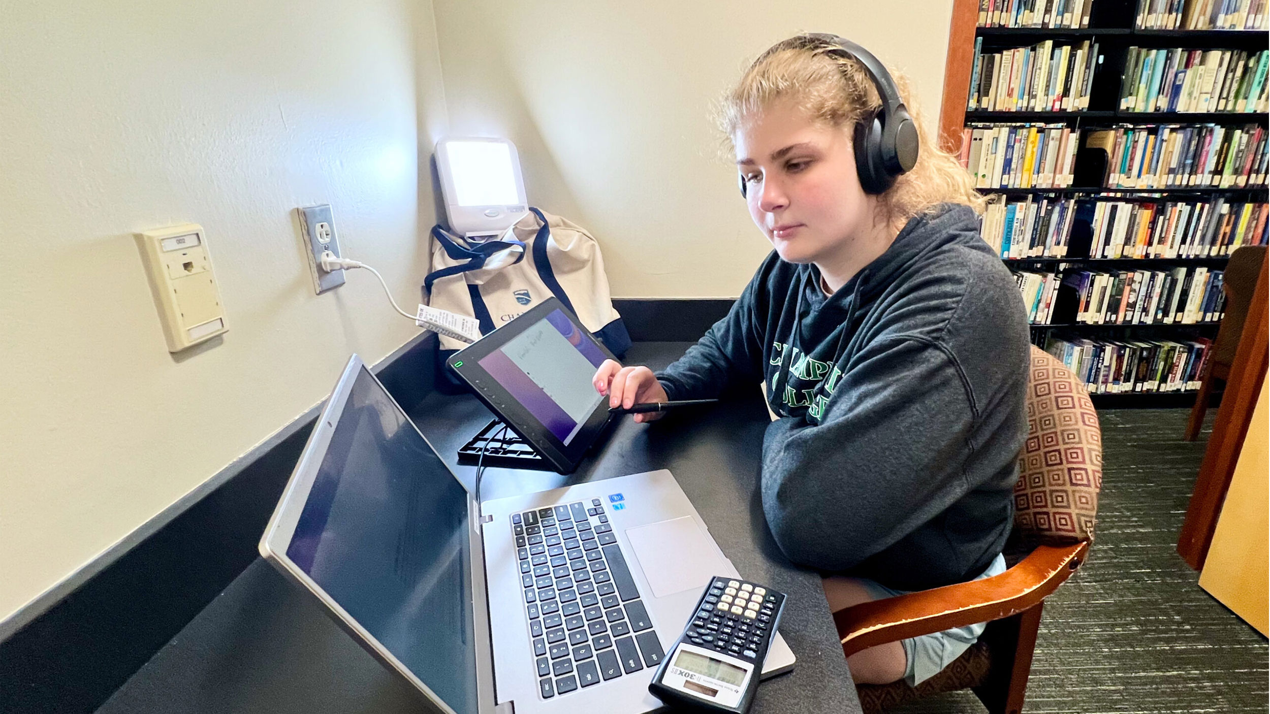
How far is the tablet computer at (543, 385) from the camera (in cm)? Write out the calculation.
Edge pixels: (456, 352), (574, 470)
True span ≈ 23.9 cm
Span in pixels = √((574 − 456)² + (470 − 352)²) = 167 px
Focal length ≈ 570 px
Depth = focal length × true span / span in pixels = 570 × 23.9 / 167 = 81.6 cm
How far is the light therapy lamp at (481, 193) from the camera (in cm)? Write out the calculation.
Edge pixels: (481, 137), (481, 237)
True span ≈ 21.8 cm
Span in pixels = 237 − 137 = 100 px
Depth = focal length × true span / span in pixels = 570 × 21.8 / 100 = 124.3 cm
